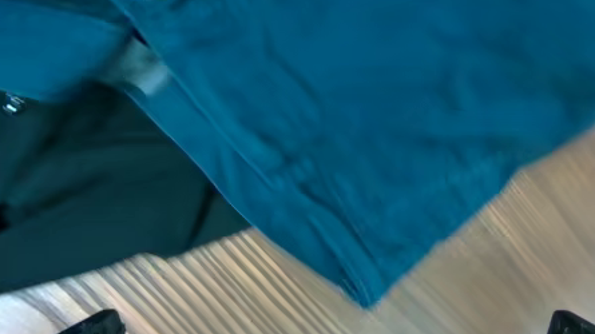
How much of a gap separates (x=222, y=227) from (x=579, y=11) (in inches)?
8.60

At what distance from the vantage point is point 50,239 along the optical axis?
0.23 m

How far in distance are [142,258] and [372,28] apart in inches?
7.20

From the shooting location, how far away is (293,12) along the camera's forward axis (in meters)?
0.22

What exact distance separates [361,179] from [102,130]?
0.455 feet

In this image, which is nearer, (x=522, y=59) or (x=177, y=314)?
(x=522, y=59)

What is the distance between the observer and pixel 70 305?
25.4cm

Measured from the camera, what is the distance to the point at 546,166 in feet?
0.98

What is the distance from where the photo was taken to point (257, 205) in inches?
9.26

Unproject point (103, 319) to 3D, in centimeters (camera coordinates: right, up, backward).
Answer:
(-3.9, -3.1, -9.0)

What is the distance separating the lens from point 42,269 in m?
0.23

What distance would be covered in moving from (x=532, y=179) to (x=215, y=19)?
9.35 inches

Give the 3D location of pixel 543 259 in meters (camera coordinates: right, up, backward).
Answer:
(0.182, -0.069, -0.303)

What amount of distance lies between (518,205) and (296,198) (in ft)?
0.55

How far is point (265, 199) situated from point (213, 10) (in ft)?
0.32

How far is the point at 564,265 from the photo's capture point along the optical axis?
0.31 m

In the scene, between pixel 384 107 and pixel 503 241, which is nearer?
pixel 384 107

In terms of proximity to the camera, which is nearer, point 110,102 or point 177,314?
point 110,102

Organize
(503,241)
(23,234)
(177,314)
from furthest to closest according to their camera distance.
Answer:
(503,241) > (177,314) > (23,234)

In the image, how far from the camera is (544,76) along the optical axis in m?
0.22

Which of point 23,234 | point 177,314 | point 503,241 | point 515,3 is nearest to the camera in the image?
point 515,3

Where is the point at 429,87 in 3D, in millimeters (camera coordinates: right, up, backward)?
(74, 45, -239)

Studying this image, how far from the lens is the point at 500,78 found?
227mm
